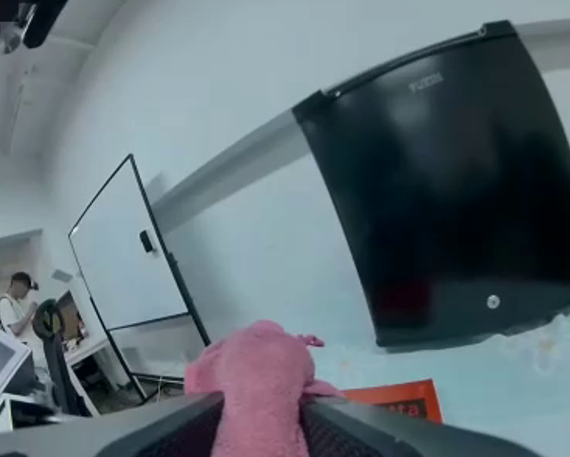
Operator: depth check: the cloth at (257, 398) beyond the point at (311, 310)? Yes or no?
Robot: No.
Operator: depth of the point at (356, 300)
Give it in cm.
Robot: Around 68.9 centimeters.
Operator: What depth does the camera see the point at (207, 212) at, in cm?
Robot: Around 124.6 centimeters.
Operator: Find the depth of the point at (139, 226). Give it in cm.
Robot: Around 106.6 centimeters.
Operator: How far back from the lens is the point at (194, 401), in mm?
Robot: Around 72 millimeters.
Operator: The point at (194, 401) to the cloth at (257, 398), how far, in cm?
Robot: Around 2.6 centimeters.
